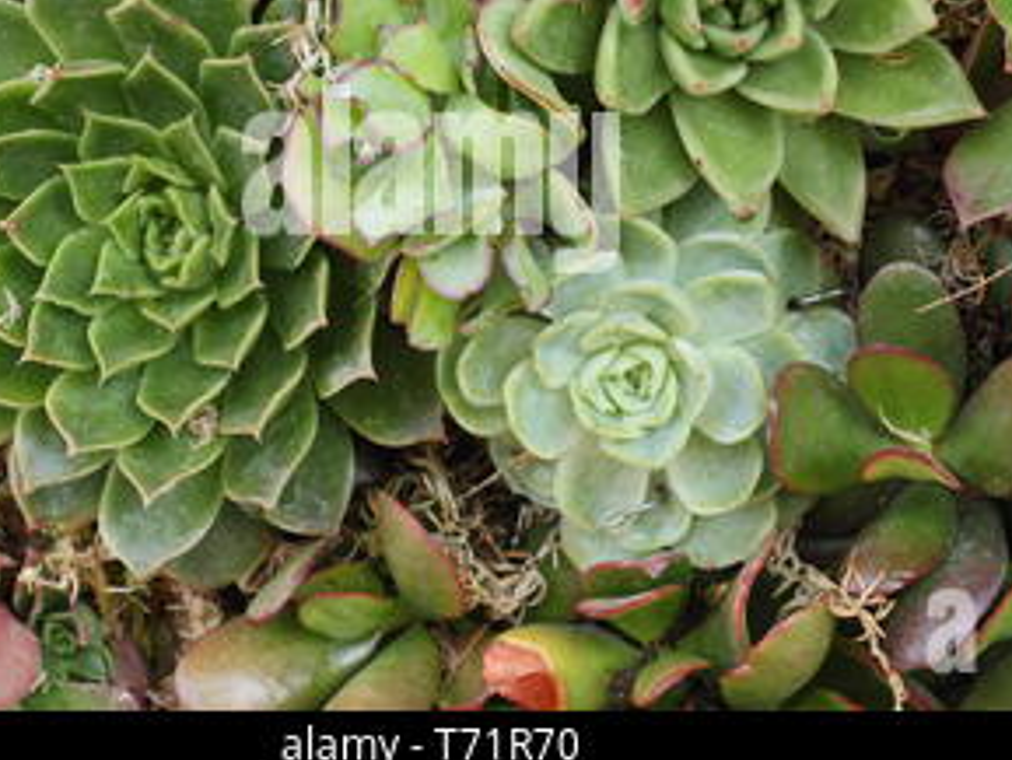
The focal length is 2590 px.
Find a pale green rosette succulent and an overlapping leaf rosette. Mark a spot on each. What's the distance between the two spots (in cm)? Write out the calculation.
Pale green rosette succulent: pixel (653, 387), depth ≈ 44.3 cm
Overlapping leaf rosette: pixel (124, 264), depth ≈ 46.1 cm
Offset across the image ≈ 9.5 cm
Depth offset = 46.1 − 44.3 = 1.8 cm
Total distance = √(offset across the image² + depth offset²) = √(9.5² + 1.8²) = 9.7 cm
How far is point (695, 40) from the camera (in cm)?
44.1
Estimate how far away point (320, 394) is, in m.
0.464
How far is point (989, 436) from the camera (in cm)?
43.4
